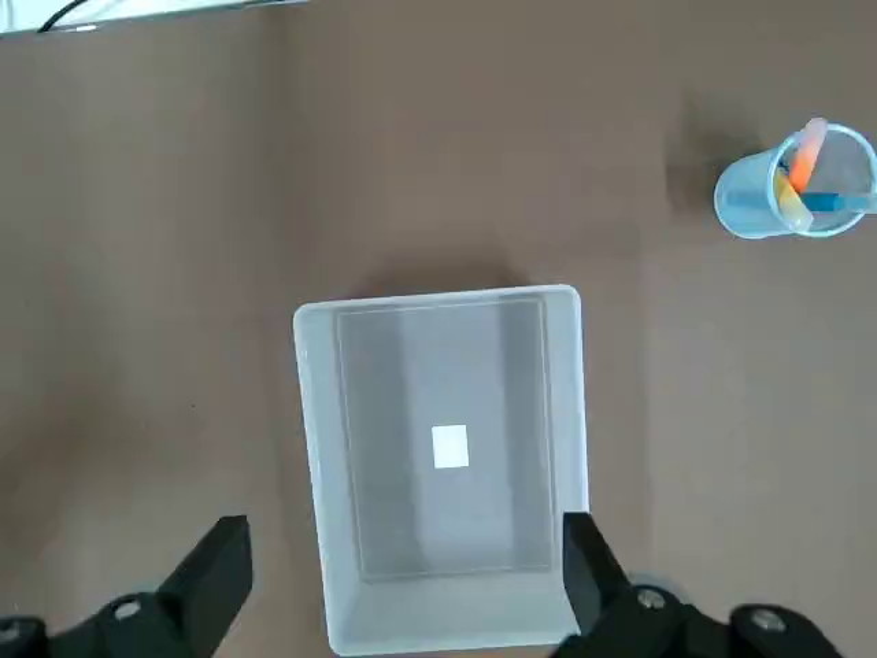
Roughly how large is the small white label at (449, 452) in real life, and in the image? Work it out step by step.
Physical size ≈ 4.5 cm
Edge pixels: (448, 425), (451, 467)
Size in the image = √((451 − 448)² + (467 − 425)²) = 42 px
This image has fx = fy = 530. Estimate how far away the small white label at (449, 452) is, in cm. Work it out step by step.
Depth = focal length × physical size / size in the image = 530 × 4.5 / 42 = 56.8 cm
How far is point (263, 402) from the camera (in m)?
0.55
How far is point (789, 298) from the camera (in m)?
0.52
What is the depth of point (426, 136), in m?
0.52
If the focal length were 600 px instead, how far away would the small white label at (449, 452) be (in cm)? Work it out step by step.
Depth = focal length × physical size / size in the image = 600 × 4.5 / 42 = 64.3 cm
